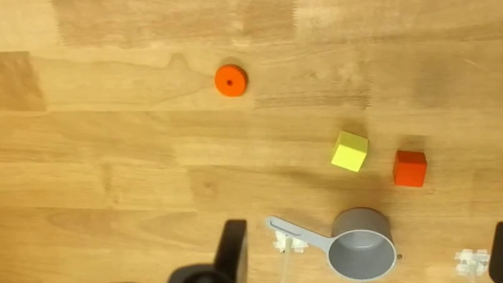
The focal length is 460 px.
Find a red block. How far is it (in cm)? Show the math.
Pixel: (409, 160)
Endpoints: (408, 185), (411, 152)
Size in the image = √((411 - 408)² + (185 - 152)²) = 33 px
Actual size ≈ 4.0 cm
Distance = focal length · actual size / size in the image = 460 · 4.0 / 33 = 55.8 cm
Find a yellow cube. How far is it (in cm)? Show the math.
Pixel: (348, 157)
Endpoints: (344, 168), (355, 134)
Size in the image = √((355 - 344)² + (168 - 134)²) = 36 px
Actual size ≈ 4.2 cm
Distance = focal length · actual size / size in the image = 460 · 4.2 / 36 = 53.7 cm
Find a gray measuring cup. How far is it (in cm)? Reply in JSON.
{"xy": [359, 250], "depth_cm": 62.5}
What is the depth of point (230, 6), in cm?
48.3
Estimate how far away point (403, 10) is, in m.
0.47
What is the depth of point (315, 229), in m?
0.63
